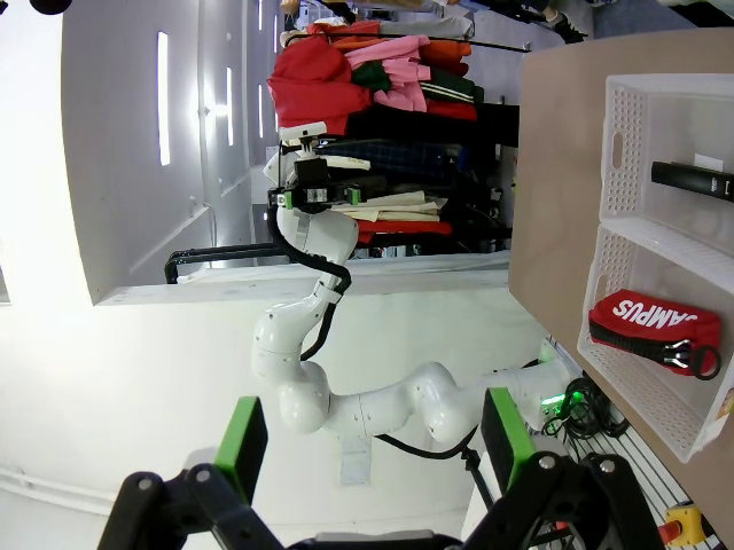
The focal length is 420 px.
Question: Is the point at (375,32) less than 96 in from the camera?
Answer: Yes.

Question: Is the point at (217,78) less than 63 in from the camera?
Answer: No.

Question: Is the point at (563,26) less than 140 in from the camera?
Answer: Yes.

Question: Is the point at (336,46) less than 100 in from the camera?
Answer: Yes.

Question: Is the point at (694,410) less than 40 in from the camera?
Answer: Yes.

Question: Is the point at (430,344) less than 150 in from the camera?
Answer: Yes.

